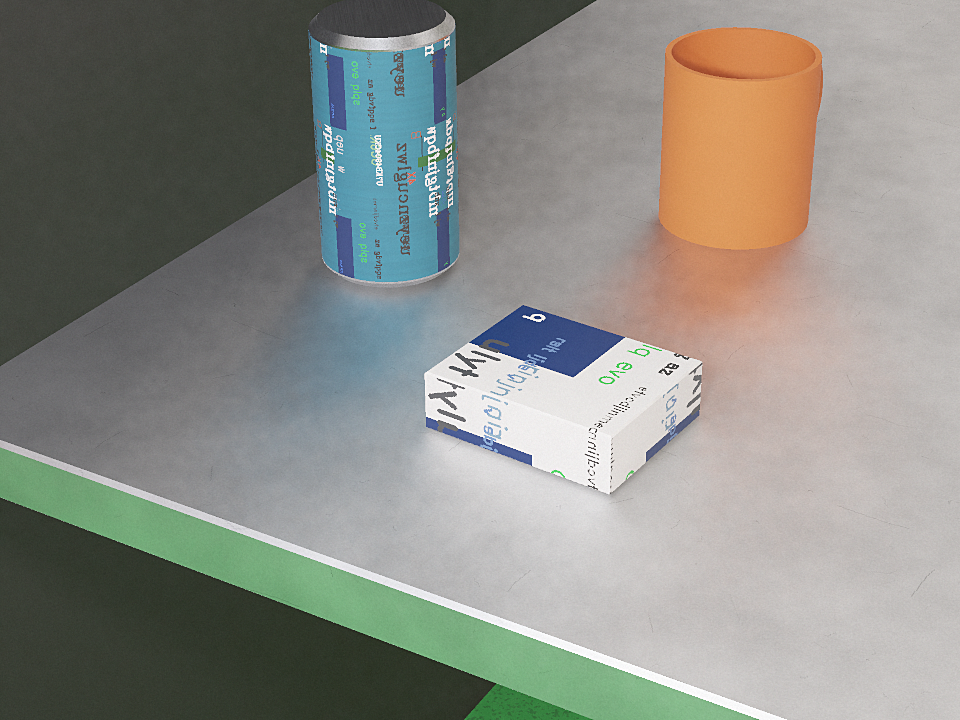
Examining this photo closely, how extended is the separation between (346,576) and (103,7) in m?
0.460

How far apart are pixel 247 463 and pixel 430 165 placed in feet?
0.588

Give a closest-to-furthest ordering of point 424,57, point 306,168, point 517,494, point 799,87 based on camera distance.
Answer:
point 517,494 < point 424,57 < point 799,87 < point 306,168

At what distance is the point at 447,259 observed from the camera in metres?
0.855

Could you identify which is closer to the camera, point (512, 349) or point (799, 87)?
point (512, 349)

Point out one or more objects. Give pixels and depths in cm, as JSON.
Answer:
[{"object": "box", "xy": [564, 397], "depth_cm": 71.0}, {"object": "mug", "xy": [738, 136], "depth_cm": 85.2}]

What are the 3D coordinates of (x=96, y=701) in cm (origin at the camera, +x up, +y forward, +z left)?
(-21.6, 115.1, 24.3)

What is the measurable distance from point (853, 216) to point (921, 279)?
7.2 cm

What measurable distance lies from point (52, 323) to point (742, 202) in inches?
15.84

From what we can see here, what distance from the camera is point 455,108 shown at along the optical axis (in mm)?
830

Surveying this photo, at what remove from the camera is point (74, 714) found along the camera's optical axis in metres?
1.135

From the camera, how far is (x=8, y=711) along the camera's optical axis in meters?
1.077

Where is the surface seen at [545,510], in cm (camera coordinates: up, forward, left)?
(-5.7, 68.9, -2.5)

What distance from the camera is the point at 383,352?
79.7 centimetres

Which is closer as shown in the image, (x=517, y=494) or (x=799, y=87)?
(x=517, y=494)

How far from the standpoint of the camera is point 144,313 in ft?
2.726

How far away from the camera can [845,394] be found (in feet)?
2.498

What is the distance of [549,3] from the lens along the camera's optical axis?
57.12 inches
